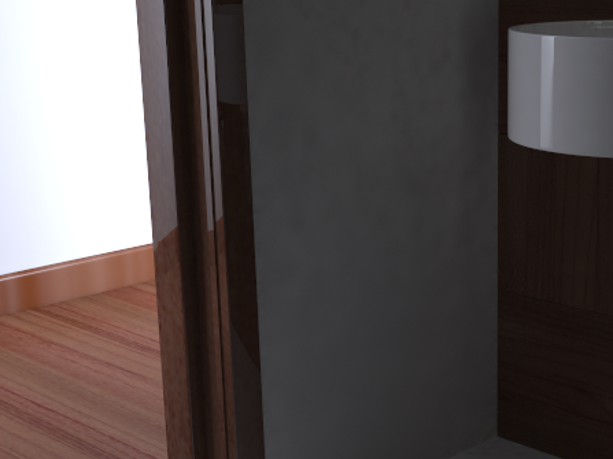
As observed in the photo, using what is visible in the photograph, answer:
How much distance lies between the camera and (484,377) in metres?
2.43

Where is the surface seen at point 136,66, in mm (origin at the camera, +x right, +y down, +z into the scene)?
(-491, -477, 3664)

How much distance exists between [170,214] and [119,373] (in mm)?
1073

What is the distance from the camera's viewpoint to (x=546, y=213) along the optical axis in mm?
2285

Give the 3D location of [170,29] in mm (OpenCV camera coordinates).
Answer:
(-205, -306, 1912)

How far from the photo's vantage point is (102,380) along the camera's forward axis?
9.61 feet

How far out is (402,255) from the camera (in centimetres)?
222

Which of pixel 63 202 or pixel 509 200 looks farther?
pixel 63 202

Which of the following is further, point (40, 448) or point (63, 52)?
point (63, 52)

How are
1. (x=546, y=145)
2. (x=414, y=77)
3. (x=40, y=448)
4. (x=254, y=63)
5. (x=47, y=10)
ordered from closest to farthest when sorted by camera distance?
1. (x=546, y=145)
2. (x=254, y=63)
3. (x=414, y=77)
4. (x=40, y=448)
5. (x=47, y=10)

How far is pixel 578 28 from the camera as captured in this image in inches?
78.4

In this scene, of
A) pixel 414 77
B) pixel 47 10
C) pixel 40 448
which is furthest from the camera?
pixel 47 10

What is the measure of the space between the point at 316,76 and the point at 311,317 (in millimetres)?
409

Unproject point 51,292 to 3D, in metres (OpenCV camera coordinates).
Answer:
(-0.72, 0.18, 3.56)

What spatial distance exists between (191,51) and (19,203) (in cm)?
170

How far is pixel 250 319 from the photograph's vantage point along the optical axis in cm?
200

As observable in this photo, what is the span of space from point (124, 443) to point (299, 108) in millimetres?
910

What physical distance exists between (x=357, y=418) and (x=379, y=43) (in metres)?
0.67

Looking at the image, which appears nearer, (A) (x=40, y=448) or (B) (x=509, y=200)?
(B) (x=509, y=200)

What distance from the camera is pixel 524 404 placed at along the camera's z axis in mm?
2414

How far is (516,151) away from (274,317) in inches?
24.0

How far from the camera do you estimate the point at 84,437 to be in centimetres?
259

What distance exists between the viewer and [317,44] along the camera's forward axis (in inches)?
79.1
